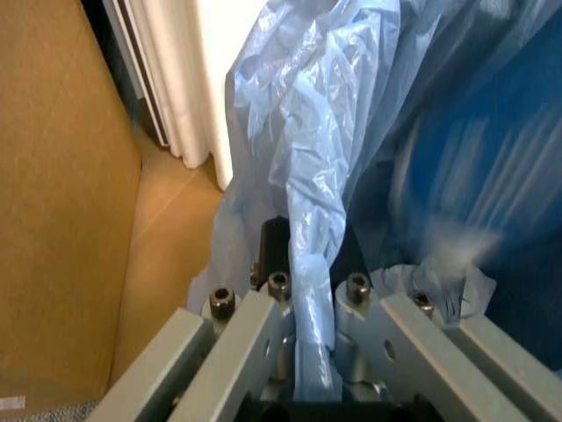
Operator: State how much farther from the camera point x=120, y=22 is than point x=341, y=262. I need it in inches.
Robot: 12 inches
Operator: Measure point x=341, y=262 to point x=26, y=314, straight line. I need it in inches.
Robot: 12 inches
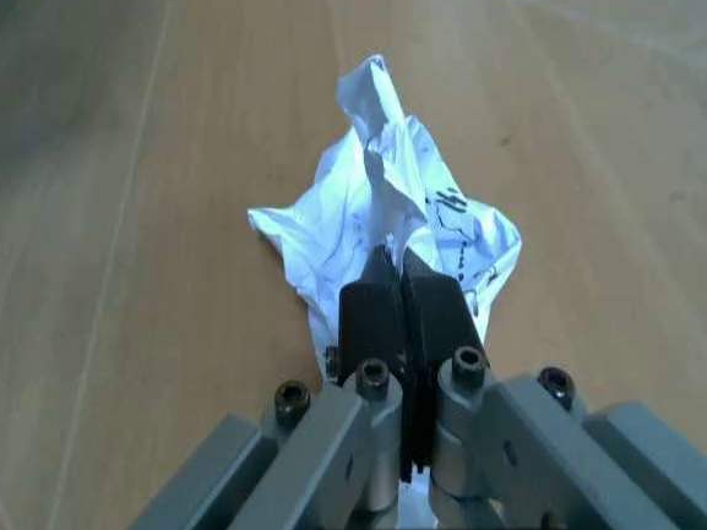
Operator: State how much farther from the camera point x=434, y=75 is than point x=463, y=332. I need it in inches.
Robot: 7 inches
Operator: Measure point x=9, y=103 to point x=61, y=64, straight line. I need it in inches.
Robot: 2 inches
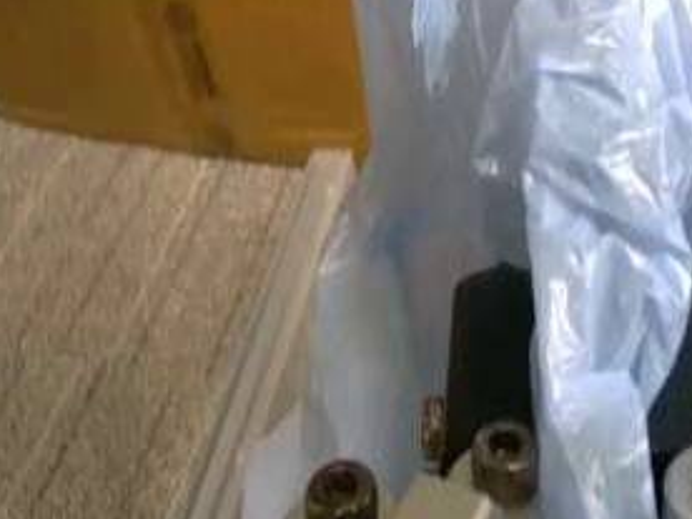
Operator: State how much farther from the camera point x=174, y=134 is than point x=181, y=337. I need it in inches.
Robot: 4 inches
Operator: Measure point x=535, y=58 to point x=174, y=134, straight line. I need it in inches.
Robot: 28 inches
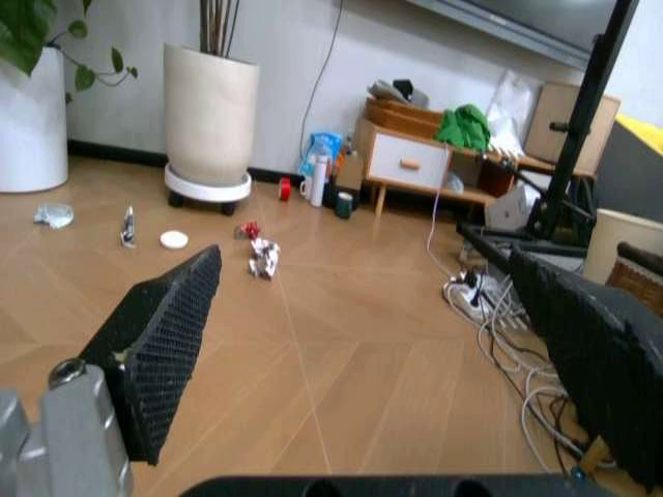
Operator: State how much farther from the camera point x=521, y=152 is than point x=98, y=235. I need it in inches.
Robot: 44 inches
Operator: Measure point x=521, y=152 to point x=297, y=140, straight line. I need it in inches.
Robot: 61 inches
